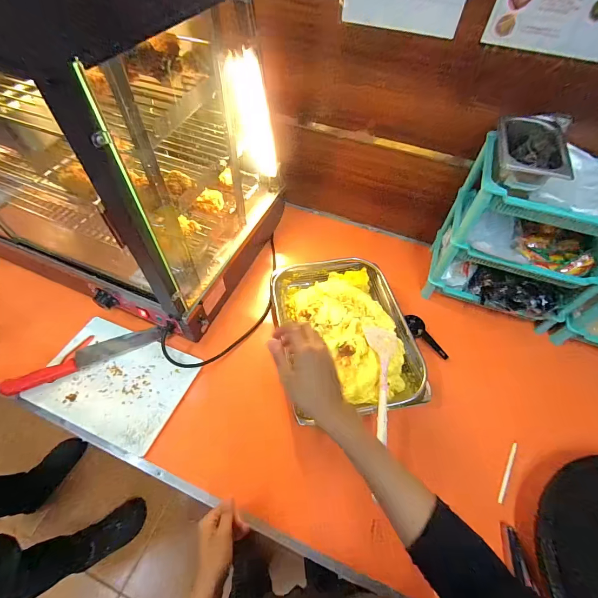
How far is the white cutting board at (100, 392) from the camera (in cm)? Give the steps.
Edges: (59, 352), (166, 422)
True size: about 26.8 cm
Apparent size = sqrt((166 - 59)^2 + (422 - 352)^2) = 128 px
Focal length: about 320 px
Depth = focal length * true size / apparent size = 320 * 26.8 / 128 = 67.0 cm
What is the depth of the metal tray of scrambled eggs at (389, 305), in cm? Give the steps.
Edges: (272, 277), (431, 391)
True size: about 43.5 cm
Apparent size = sqrt((431 - 272)^2 + (391 - 277)^2) = 196 px
Depth = focal length * true size / apparent size = 320 * 43.5 / 196 = 71.0 cm
